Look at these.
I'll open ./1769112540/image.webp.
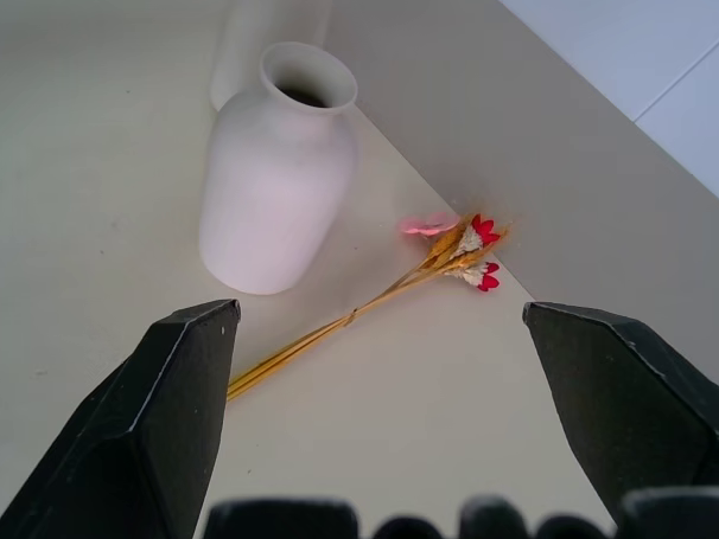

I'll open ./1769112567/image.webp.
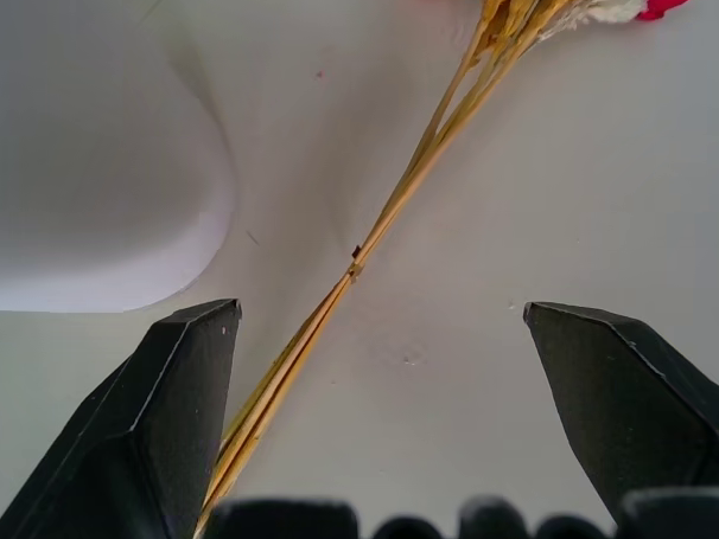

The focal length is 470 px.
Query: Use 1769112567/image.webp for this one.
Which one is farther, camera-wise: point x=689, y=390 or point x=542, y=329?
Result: Point x=542, y=329
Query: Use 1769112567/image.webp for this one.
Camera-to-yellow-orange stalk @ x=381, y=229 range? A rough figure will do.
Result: About 0.15 meters
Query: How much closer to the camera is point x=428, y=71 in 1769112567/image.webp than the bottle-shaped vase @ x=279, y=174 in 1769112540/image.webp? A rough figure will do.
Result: 0.06 meters
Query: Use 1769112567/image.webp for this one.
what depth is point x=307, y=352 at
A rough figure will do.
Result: About 0.14 meters
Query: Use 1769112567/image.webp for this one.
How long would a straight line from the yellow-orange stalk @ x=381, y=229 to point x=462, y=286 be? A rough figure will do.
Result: About 0.03 meters
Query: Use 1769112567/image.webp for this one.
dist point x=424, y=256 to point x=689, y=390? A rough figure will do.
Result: About 0.10 meters
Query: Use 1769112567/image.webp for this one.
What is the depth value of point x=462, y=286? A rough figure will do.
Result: About 0.16 meters
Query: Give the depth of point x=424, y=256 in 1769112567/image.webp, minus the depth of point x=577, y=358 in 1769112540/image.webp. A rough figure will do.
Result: 0.07 meters
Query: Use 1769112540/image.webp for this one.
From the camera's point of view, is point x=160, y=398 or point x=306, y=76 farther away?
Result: Point x=306, y=76
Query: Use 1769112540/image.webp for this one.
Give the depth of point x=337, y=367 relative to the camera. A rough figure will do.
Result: About 0.30 meters
